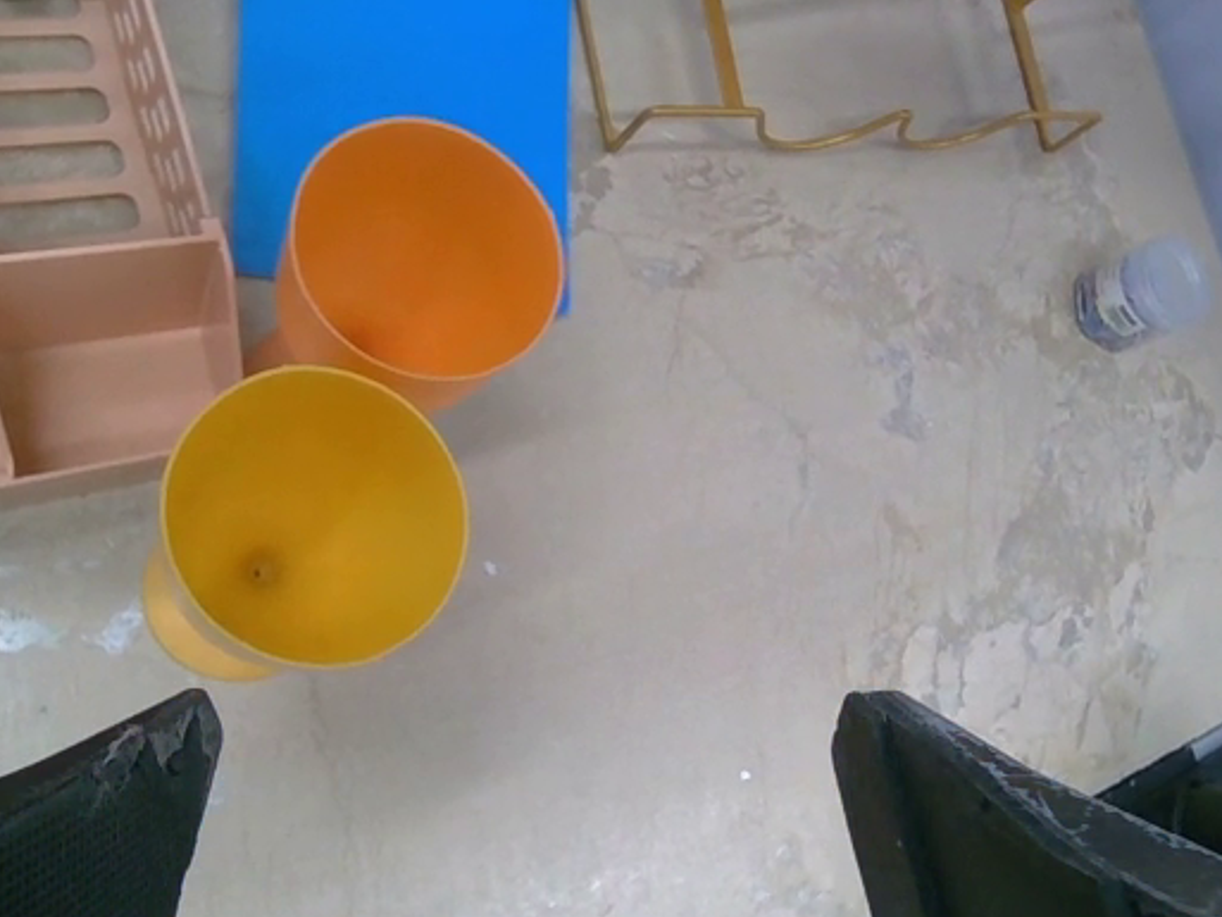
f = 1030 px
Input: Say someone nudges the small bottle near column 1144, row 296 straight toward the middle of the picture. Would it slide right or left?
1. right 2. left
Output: 2. left
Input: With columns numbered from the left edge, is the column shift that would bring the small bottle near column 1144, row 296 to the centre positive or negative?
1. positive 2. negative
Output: 2. negative
